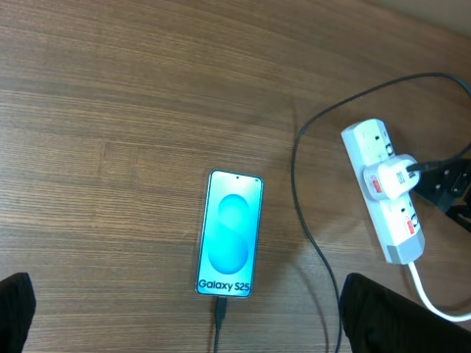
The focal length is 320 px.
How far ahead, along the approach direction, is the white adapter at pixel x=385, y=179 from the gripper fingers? The white adapter at pixel x=385, y=179: 28.9 cm.
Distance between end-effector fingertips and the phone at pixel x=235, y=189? Something like 29.7 cm.
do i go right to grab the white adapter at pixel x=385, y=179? yes
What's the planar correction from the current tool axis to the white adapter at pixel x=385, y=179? Move 24.6 cm to the right and 10.7 cm down.
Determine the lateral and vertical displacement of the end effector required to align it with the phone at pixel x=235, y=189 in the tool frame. To center the phone at pixel x=235, y=189 on the tool axis, the gripper moves 5.3 cm to the right and 11.2 cm down.
